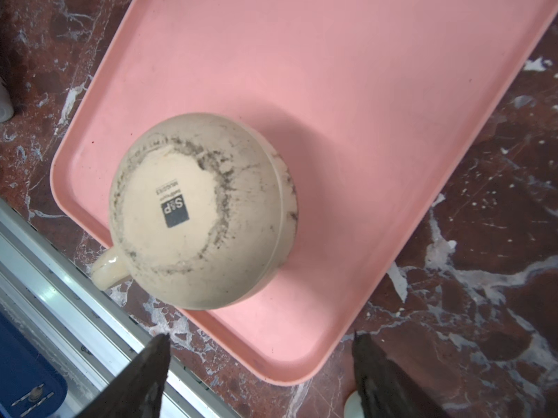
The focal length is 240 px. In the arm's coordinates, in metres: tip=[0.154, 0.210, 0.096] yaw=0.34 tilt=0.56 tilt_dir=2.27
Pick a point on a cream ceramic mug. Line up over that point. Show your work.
Cream ceramic mug: pixel (203, 203)
Going straight down, the gripper lands at: (279, 288)
Gap right in the image: about -0.021 m
Gap up in the image: about 0.053 m
Image right, in the arm's axes = (cos(yaw), sin(yaw)) = (cos(0.34), sin(0.34)) = (0.943, 0.333)
Image up, in the arm's axes = (-sin(yaw), cos(yaw)) = (-0.333, 0.943)
Move = gap right * image right + gap up * image up = -0.021 * (0.943, 0.333) + 0.053 * (-0.333, 0.943) = (-0.037, 0.043) m
Goal = tip + move = (0.154, 0.210) + (-0.037, 0.043) = (0.117, 0.253) m
Distance to move = sqrt((-0.037)^2 + 0.043^2) = 0.057 m
Lined up to begin with (within 0.02 m)? 0.057 >= 0.02, so no
